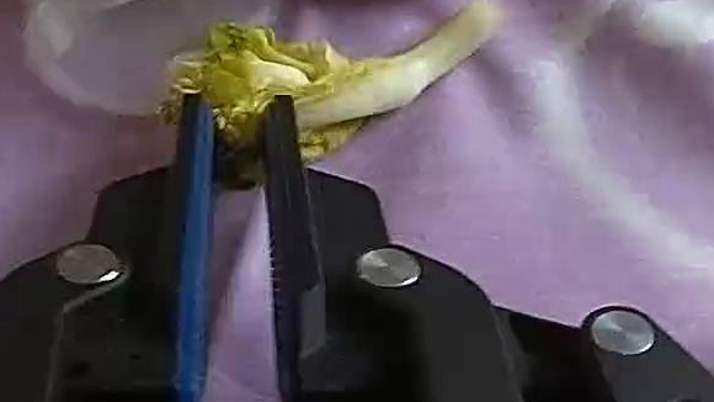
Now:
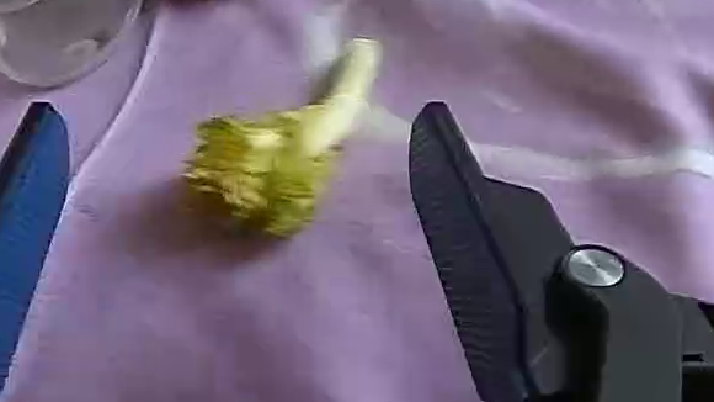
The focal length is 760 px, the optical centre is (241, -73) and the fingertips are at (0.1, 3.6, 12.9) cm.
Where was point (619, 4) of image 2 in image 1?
out of view
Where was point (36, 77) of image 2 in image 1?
[91, 85]
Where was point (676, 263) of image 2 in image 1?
out of view
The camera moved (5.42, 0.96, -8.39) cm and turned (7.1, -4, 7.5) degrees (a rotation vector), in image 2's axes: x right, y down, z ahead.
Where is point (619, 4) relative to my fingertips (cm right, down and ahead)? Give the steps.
In image 1: out of view, so can't triangulate
Depth by eye ≈ 18.6 cm
Right of the camera ≈ 10.2 cm
Down from the camera ≈ 2.1 cm
From the fingertips = (right, down, depth) − fingertips = (10.2, 2.1, 18.6) − (0.1, 3.6, 12.9) = (10.1, -1.5, 5.7) cm
Between the fingers? no
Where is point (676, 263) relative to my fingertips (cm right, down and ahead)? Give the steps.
In image 1: out of view, so can't triangulate
Depth by eye ≈ 11.3 cm
Right of the camera ≈ 8.0 cm
Down from the camera ≈ 6.2 cm
From the fingertips = (right, down, depth) − fingertips = (8.0, 6.2, 11.3) − (0.1, 3.6, 12.9) = (7.9, 2.6, -1.6) cm
Between the fingers? no
